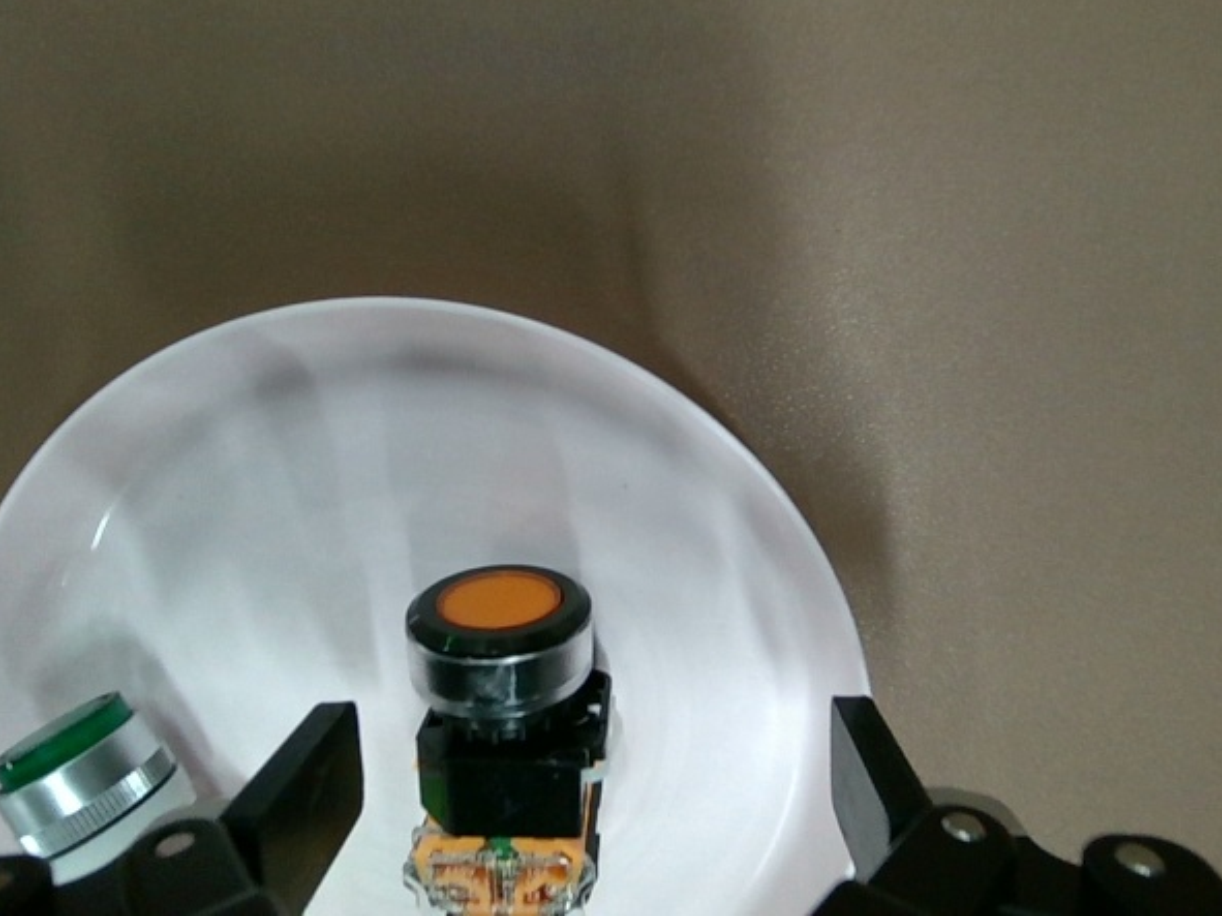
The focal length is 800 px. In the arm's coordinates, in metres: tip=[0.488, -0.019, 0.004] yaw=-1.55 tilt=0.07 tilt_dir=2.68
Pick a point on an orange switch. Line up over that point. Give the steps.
Orange switch: at (501, 722)
Going straight down, the gripper lands at: (595, 714)
Error right in the picture ≈ -0.015 m
Error up in the picture ≈ 0.009 m
Picture right, in the arm's axes = (cos(yaw), sin(yaw)) = (cos(-1.55), sin(-1.55)) = (0.021, -1.000)
Picture up, in the arm's axes = (-sin(yaw), cos(yaw)) = (1.000, 0.021)
Move = error right * picture right + error up * picture up = -0.015 * (0.021, -1.000) + 0.009 * (1.000, 0.021) = (0.009, 0.015) m
Goal = tip + move = (0.488, -0.019) + (0.009, 0.015) = (0.497, -0.004) m
Length of the move = sqrt(0.009^2 + 0.015^2) = 0.017 m
Lined up before moving (within 0.02 m)? 0.017 < 0.02, so yes
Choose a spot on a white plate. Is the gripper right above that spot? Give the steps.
White plate: at (664, 505)
Going straight down, the gripper lands at: (595, 714)
Error right in the picture ≈ 0.015 m
Error up in the picture ≈ 0.042 m
Picture right, in the arm's axes = (cos(yaw), sin(yaw)) = (cos(-1.55), sin(-1.55)) = (0.021, -1.000)
Picture up, in the arm's axes = (-sin(yaw), cos(yaw)) = (1.000, 0.021)
Move = error right * picture right + error up * picture up = 0.015 * (0.021, -1.000) + 0.042 * (1.000, 0.021) = (0.042, -0.014) m
Goal = tip + move = (0.488, -0.019) + (0.042, -0.014) = (0.530, -0.033) m
Length of the move = sqrt(0.042^2 + (-0.014)^2) = 0.044 m
Lined up (within 0.02 m)? 0.044 >= 0.02, so no
